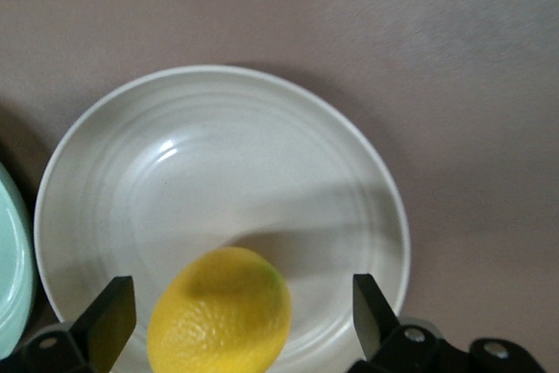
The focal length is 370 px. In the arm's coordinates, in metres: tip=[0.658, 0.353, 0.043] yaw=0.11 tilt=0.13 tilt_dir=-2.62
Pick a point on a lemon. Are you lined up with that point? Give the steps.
Lemon: at (219, 321)
Spot straight below the gripper: (248, 268)
Offset right in the image ~ -0.009 m
Offset up in the image ~ -0.013 m
Image right, in the arm's axes = (cos(yaw), sin(yaw)) = (cos(0.11), sin(0.11)) = (0.994, 0.110)
Image up, in the arm's axes = (-sin(yaw), cos(yaw)) = (-0.110, 0.994)
Move = offset right * image right + offset up * image up = -0.009 * (0.994, 0.110) + (-0.013) * (-0.110, 0.994) = (-0.008, -0.014) m
New position = tip + move = (0.658, 0.353) + (-0.008, -0.014) = (0.650, 0.339) m
Length of the move = sqrt((-0.008)**2 + (-0.014)**2) = 0.016 m
Lined up (within 0.02 m)? 0.016 < 0.02, so yes
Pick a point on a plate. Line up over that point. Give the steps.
Plate: at (219, 162)
Spot straight below the gripper: (248, 268)
Offset right in the image ~ -0.020 m
Offset up in the image ~ 0.043 m
Image right, in the arm's axes = (cos(yaw), sin(yaw)) = (cos(0.11), sin(0.11)) = (0.994, 0.110)
Image up, in the arm's axes = (-sin(yaw), cos(yaw)) = (-0.110, 0.994)
Move = offset right * image right + offset up * image up = -0.020 * (0.994, 0.110) + 0.043 * (-0.110, 0.994) = (-0.025, 0.041) m
New position = tip + move = (0.658, 0.353) + (-0.025, 0.041) = (0.633, 0.394) m
Length of the move = sqrt((-0.025)**2 + 0.041**2) = 0.048 m
Already lined up (within 0.02 m)? 0.048 >= 0.02, so no
